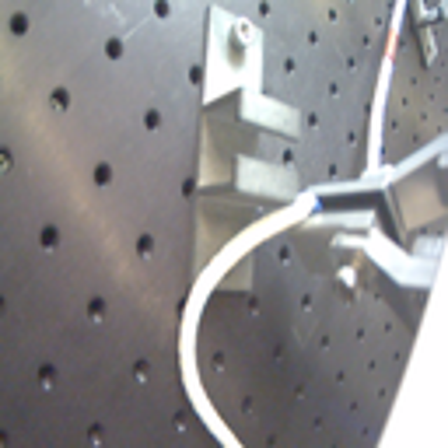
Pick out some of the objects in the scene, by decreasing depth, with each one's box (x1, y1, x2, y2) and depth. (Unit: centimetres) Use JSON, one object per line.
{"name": "white cable", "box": [368, 0, 410, 175], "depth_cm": 21.3}
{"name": "silver screw", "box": [231, 18, 256, 52], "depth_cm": 14.5}
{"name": "metal bracket", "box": [192, 7, 301, 290], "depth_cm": 11.8}

